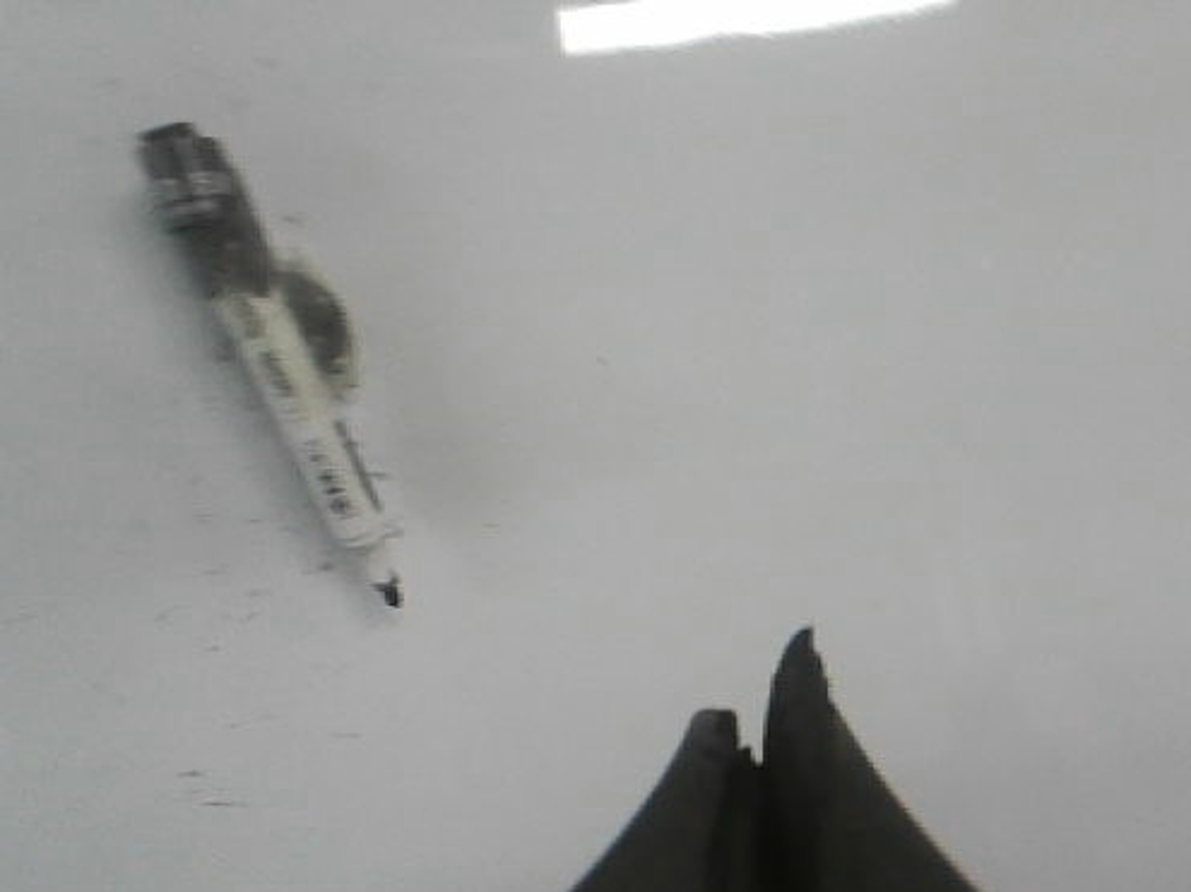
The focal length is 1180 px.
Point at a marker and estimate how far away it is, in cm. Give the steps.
Location: (280, 313)
Edges: (175, 123), (398, 533)
Size in the image = √((398 - 175)² + (533 - 123)²) = 467 px
True size ≈ 12.5 cm
Distance = focal length × true size / size in the image = 1180 × 12.5 / 467 = 31.6 cm
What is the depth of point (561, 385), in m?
0.351
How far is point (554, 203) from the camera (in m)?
0.332
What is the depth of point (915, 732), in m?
0.417
